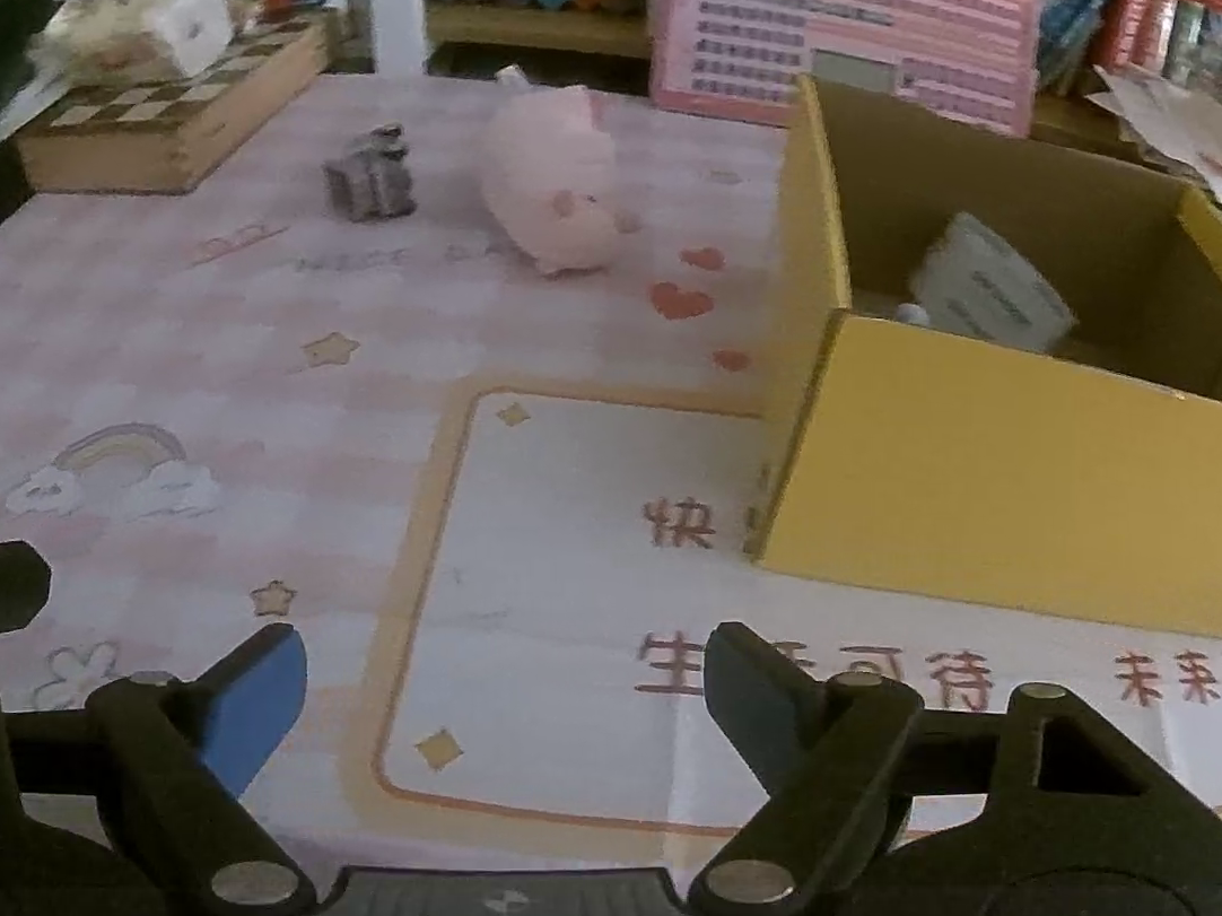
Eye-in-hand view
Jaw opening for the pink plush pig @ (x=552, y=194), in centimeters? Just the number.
7.2
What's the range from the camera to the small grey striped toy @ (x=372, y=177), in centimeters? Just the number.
45.6
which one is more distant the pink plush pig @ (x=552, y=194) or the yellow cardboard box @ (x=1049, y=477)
pink plush pig
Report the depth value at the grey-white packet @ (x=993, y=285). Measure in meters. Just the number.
0.330
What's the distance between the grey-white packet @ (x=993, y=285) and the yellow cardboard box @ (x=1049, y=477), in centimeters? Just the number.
13.6
